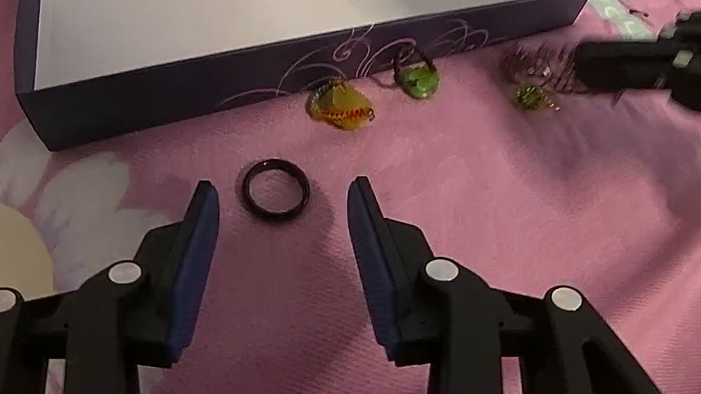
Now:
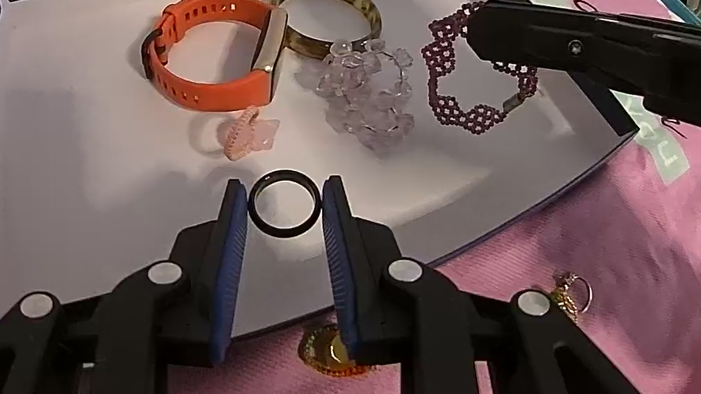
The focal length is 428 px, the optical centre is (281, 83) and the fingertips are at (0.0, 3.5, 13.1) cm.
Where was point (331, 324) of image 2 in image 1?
[331, 83]
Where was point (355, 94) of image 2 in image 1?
out of view
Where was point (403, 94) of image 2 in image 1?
out of view
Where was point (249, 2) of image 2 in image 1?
out of view
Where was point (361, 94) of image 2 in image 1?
out of view
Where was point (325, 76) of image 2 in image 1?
out of view
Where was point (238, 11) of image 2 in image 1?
out of view
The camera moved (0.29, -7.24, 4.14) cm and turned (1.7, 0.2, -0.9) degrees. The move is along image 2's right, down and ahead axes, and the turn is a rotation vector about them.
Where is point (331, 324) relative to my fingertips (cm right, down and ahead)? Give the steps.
Same point in image 1: (331, 83)
Lens distortion: too large to triangulate
Depth ≈ 12.1 cm
Right of the camera ≈ 1.6 cm
Down from the camera ≈ 7.7 cm
From the fingertips = (right, down, depth) - fingertips = (1.6, 7.7, 12.1) - (0.0, 3.5, 13.1) = (1.6, 4.2, -1.0) cm
Between the fingers? no
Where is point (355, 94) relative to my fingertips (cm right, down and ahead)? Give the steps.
Same point in image 1: out of view, so can't triangulate
Depth ≈ 18.0 cm
Right of the camera = (x - centre x) * depth / focal length = (355 - 281) * 18.0 / 428 = 3.1 cm
Down from the camera = (y - centre y) * depth / focal length = (94 - 83) * 18.0 / 428 = 0.5 cm
From the fingertips = (right, down, depth) - fingertips = (3.1, 0.5, 18.0) - (0.0, 3.5, 13.1) = (3.1, -3.0, 4.9) cm
Between the fingers? no
